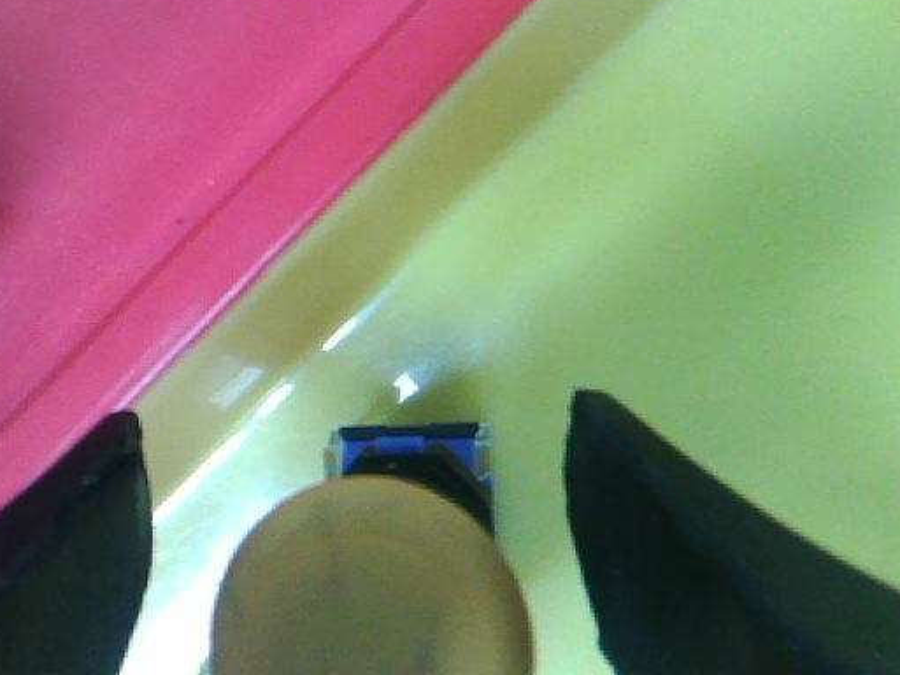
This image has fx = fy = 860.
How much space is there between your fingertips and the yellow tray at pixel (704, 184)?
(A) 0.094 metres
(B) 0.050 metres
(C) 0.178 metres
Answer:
A
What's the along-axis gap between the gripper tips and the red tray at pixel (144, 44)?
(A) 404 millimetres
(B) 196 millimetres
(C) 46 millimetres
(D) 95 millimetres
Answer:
D
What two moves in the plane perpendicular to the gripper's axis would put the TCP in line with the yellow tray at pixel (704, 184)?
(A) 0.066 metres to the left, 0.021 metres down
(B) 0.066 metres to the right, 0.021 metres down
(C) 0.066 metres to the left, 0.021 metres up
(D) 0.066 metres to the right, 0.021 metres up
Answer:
D
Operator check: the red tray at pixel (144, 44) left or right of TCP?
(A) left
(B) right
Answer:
A
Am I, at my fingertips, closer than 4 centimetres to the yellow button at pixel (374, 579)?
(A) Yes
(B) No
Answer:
A
